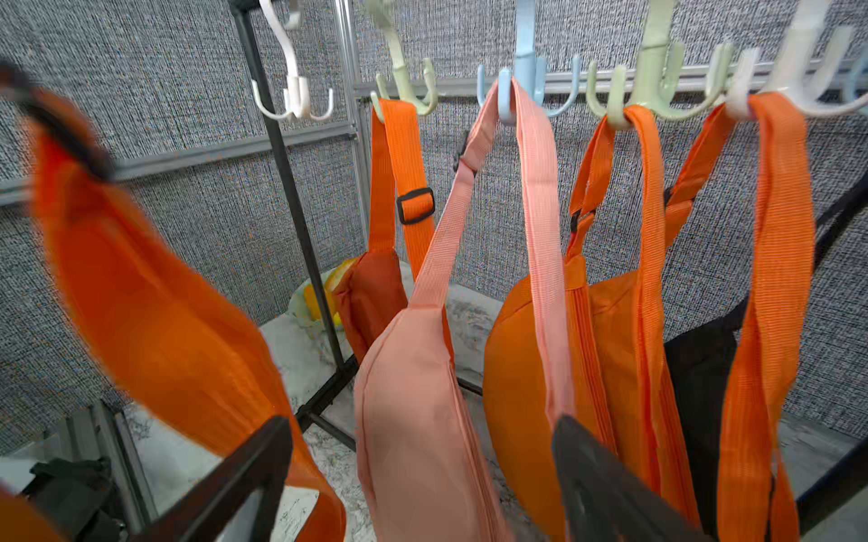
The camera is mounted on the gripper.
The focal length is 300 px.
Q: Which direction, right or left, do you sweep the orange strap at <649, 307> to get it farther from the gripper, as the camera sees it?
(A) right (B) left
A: (A)
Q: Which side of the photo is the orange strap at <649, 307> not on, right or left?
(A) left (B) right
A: (A)
